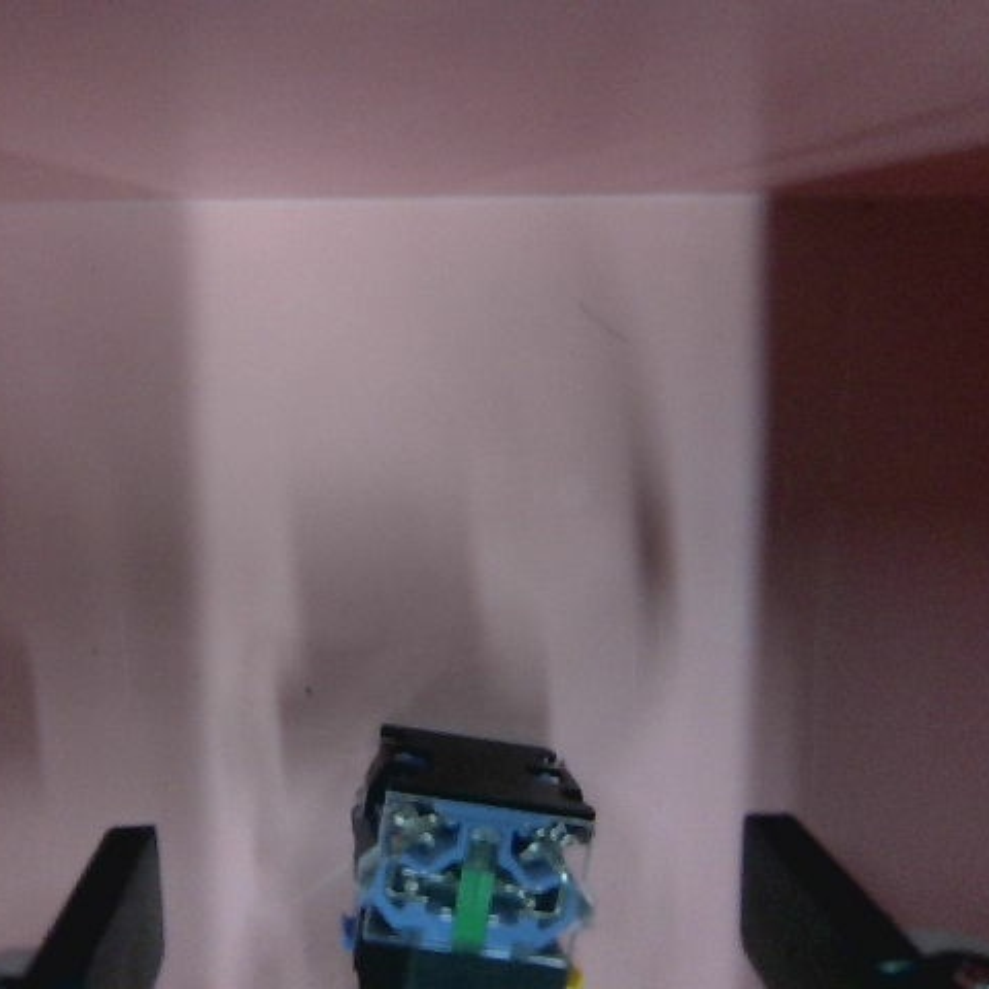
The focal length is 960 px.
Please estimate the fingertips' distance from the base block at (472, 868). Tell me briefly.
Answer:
The base block at (472, 868) lies roughly 13 millimeters from the fingertips.
